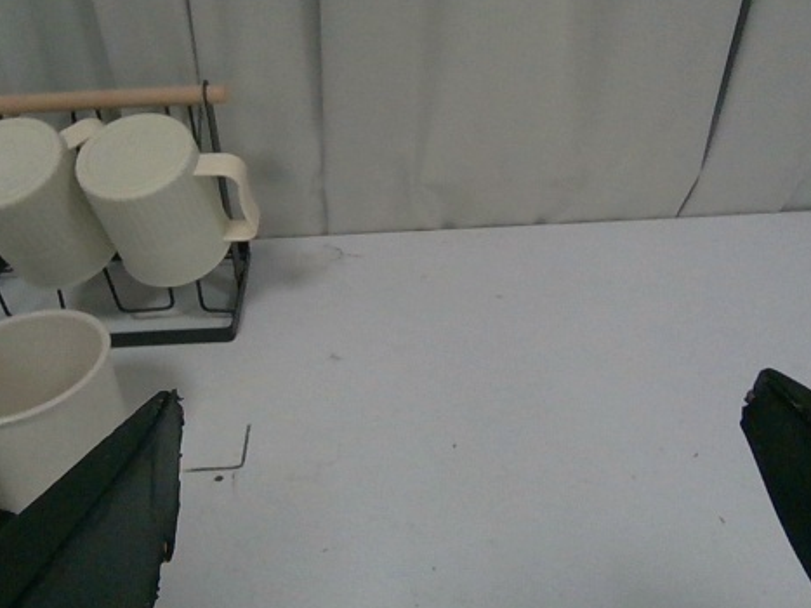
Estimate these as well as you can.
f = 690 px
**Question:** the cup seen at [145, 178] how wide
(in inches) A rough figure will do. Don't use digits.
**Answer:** four inches

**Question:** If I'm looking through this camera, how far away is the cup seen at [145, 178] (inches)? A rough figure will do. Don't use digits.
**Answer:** seventeen inches

